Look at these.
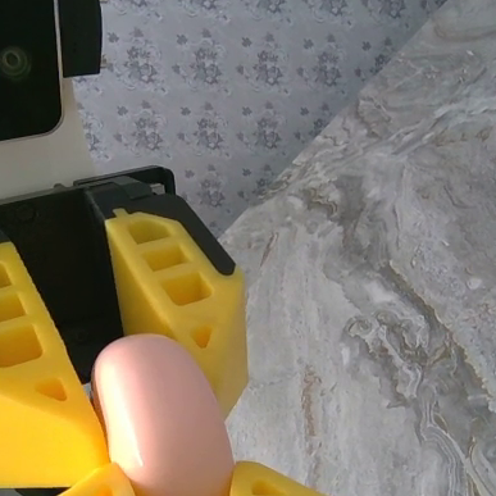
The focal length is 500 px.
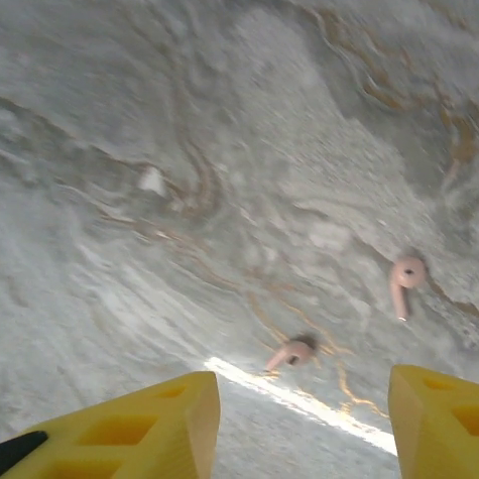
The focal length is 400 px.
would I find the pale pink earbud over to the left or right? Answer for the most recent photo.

right

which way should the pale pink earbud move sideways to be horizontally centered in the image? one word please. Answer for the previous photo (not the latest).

right

